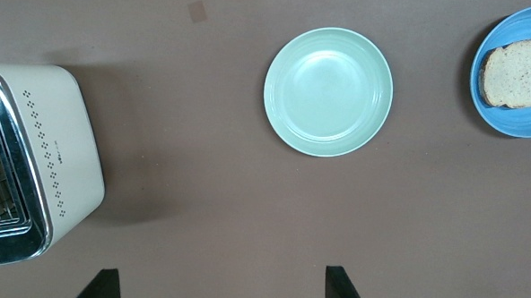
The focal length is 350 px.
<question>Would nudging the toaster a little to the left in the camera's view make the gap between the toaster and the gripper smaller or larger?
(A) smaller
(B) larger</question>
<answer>B</answer>
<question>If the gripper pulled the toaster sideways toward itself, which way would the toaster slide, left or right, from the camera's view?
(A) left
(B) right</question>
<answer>B</answer>
